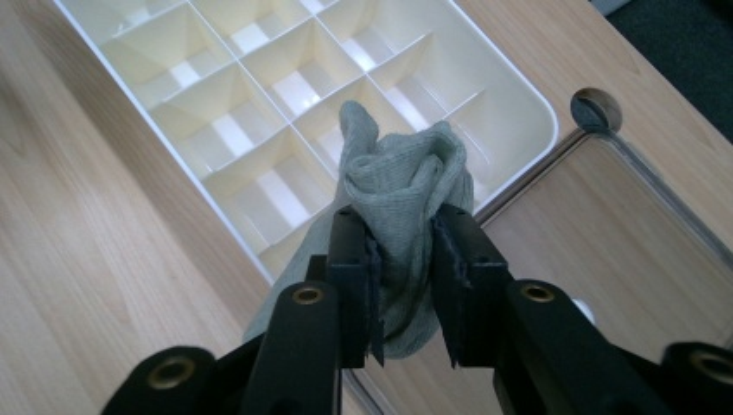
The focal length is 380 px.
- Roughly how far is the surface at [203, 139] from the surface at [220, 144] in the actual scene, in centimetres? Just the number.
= 1.3
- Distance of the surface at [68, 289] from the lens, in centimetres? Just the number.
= 24.4
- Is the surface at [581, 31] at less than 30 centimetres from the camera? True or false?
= False
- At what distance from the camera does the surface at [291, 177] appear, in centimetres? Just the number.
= 28.0
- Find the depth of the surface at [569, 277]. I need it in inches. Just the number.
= 11.3
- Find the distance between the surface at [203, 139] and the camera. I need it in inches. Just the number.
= 11.0
